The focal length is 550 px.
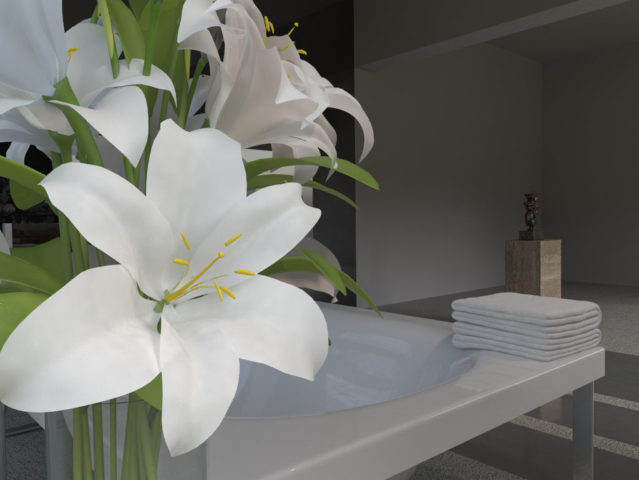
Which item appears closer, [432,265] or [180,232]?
[180,232]

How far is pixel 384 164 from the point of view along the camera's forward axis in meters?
5.58

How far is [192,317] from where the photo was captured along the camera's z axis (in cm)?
39

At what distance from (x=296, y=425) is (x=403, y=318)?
112 cm

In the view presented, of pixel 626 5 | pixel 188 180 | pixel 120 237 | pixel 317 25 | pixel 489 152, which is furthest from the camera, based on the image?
pixel 489 152

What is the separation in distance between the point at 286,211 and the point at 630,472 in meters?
2.04

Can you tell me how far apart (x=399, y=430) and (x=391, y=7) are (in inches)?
181

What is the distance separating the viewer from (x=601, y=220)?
713 centimetres

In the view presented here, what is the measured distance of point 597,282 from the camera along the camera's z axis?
283 inches

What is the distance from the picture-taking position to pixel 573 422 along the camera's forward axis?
5.45ft

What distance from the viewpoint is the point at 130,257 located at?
339 millimetres

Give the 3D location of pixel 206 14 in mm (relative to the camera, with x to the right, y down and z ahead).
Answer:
(-84, -164, 412)

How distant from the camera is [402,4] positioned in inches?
190

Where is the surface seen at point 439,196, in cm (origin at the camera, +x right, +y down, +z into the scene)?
(133, -42, 618)

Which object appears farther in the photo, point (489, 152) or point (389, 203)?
point (489, 152)

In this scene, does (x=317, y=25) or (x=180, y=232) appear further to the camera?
(x=317, y=25)

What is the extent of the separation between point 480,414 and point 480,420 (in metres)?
0.01

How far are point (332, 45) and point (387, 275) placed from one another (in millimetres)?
2300

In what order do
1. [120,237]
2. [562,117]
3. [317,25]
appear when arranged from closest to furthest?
[120,237] → [317,25] → [562,117]

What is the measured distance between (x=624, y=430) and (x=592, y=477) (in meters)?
0.80

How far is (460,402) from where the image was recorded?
114 centimetres

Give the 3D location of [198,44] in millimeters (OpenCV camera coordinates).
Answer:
(-102, -160, 467)

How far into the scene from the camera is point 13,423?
2.43m
